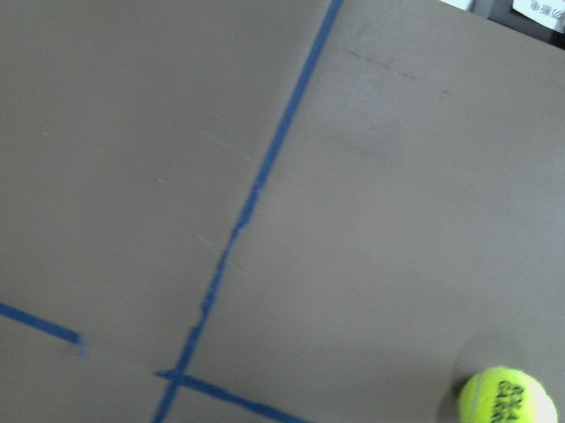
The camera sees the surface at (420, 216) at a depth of 37.0 cm.
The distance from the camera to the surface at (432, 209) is 37.0 cm.
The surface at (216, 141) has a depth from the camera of 36.4 cm.
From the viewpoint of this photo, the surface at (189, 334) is 35.7 cm away.
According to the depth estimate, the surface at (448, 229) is 37.0 cm from the camera.
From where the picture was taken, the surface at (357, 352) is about 36.3 cm away.
